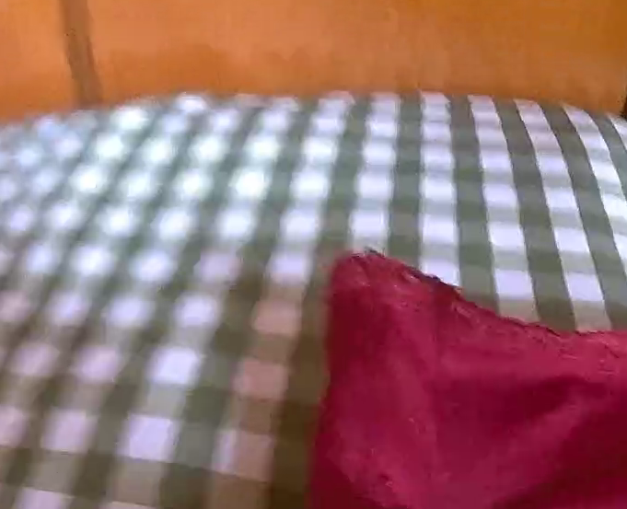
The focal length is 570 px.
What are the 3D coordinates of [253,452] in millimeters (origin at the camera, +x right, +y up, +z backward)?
(-18, -57, -156)

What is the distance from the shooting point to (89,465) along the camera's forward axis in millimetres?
153

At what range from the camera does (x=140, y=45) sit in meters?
0.386

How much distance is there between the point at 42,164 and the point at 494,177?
253mm

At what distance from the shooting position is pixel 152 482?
14.8 cm

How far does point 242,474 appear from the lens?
150 mm

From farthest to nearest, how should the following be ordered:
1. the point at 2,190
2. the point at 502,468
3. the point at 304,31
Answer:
the point at 304,31 > the point at 2,190 > the point at 502,468

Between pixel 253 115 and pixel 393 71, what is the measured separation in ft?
0.340

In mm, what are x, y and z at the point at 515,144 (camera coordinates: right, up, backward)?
(109, 65, -300)

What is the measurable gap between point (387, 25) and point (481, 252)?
0.196 m

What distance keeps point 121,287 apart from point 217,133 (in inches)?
5.02

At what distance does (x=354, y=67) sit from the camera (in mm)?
373

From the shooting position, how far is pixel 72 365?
18.8cm

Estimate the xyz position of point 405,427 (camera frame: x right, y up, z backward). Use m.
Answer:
(0.022, -0.042, -0.131)

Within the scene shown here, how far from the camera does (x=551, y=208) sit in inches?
10.05

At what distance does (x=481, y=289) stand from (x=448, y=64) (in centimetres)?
20.5

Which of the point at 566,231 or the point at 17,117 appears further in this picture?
the point at 17,117

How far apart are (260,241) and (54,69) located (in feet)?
0.938

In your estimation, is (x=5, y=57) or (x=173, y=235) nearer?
(x=173, y=235)

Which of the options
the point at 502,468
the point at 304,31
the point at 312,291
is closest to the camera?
the point at 502,468

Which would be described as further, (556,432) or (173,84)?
(173,84)

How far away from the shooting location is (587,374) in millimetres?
143

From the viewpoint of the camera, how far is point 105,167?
298 millimetres
